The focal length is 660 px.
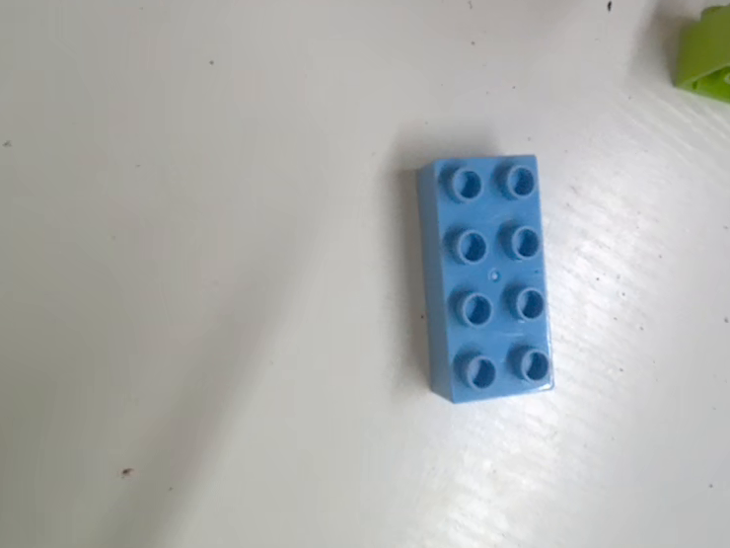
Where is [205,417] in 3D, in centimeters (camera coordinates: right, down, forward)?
(-4.2, 3.6, 18.6)

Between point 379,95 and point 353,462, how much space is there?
0.331ft

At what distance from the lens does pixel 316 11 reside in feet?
0.629

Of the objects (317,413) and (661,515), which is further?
(661,515)

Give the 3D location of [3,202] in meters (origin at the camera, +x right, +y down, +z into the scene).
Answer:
(-0.091, -0.017, 0.176)

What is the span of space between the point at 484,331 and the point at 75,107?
0.403 feet

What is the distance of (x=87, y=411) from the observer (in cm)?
18.0

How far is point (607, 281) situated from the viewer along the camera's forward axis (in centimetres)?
21.0

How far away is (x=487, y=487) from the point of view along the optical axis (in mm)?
202

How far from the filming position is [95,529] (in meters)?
0.181

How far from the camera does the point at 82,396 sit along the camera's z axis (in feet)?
0.590

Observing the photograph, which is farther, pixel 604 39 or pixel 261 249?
pixel 604 39

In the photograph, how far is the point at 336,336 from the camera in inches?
7.60

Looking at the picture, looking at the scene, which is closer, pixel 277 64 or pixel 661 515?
pixel 277 64

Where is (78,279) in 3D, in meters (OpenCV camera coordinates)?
(-0.074, 0.001, 0.180)

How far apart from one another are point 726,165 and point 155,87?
0.611ft

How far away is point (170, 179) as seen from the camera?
0.184 metres

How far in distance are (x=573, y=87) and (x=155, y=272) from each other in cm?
13.8

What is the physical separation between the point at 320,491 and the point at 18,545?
0.076 metres

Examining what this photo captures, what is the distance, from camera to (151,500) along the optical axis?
0.183m

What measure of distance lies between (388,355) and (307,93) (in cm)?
7.5
